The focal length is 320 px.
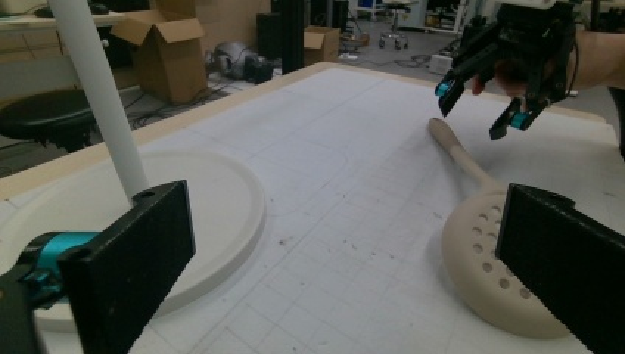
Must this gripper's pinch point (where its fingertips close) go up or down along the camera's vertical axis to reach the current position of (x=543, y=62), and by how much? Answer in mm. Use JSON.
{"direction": "up", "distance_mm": 116}

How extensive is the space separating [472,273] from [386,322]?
6.5 centimetres

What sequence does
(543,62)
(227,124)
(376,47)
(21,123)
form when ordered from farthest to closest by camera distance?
(376,47) > (21,123) > (227,124) > (543,62)

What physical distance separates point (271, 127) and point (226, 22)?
2.869 metres

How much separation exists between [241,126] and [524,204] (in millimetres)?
408

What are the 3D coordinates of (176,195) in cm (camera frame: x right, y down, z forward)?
(-3.6, 0.5, 8.4)

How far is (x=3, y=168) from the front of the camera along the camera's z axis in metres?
1.504

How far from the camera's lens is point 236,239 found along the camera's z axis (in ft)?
0.830

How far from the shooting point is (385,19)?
4.429 metres

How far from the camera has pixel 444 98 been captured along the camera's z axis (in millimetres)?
349

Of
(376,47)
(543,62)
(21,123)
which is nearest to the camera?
(543,62)

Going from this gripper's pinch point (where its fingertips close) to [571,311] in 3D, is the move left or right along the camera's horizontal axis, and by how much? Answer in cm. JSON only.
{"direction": "right", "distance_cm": 4.5}

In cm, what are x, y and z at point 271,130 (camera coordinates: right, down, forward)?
(-5.6, -6.4, 44.1)

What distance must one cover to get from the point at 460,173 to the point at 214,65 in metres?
2.538

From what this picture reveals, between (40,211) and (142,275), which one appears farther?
(40,211)

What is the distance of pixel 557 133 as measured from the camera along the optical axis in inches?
18.24

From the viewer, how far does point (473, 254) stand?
0.706 feet

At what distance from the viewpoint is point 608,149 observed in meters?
0.424

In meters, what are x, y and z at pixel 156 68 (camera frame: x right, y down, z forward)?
(-1.010, -0.703, 2.064)

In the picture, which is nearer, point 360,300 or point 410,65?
point 360,300

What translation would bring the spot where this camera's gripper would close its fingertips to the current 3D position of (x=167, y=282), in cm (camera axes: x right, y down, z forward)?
(-4.5, 1.8, -3.6)

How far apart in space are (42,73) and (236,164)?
2.215m

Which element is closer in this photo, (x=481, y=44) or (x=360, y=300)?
(x=360, y=300)

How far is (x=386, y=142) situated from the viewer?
420mm

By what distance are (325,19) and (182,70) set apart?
1.953 meters

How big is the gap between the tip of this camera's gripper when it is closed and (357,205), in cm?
19.9

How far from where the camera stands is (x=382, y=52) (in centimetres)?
367.1
